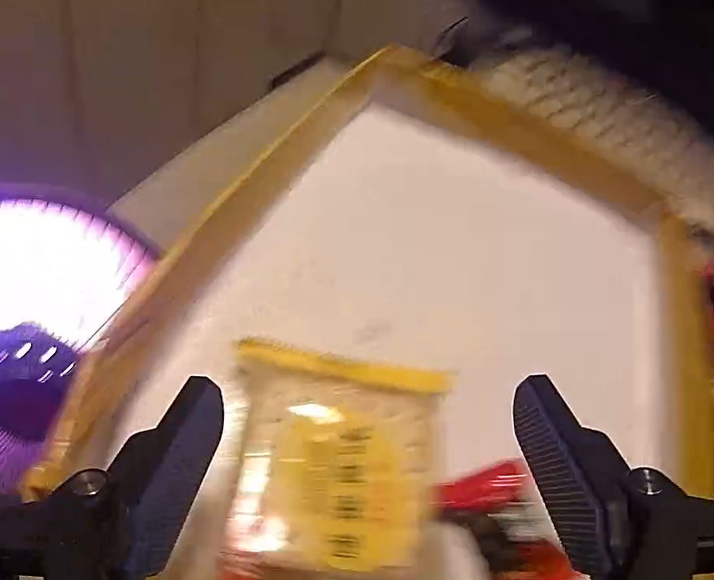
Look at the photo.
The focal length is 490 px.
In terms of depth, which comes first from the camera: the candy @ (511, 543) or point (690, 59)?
candy @ (511, 543)
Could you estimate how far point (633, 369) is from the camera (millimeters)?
237
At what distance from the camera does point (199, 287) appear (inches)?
7.6
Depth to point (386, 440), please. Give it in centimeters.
16.5
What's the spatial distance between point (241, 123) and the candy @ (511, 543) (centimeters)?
145.7
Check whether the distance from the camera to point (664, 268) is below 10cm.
no
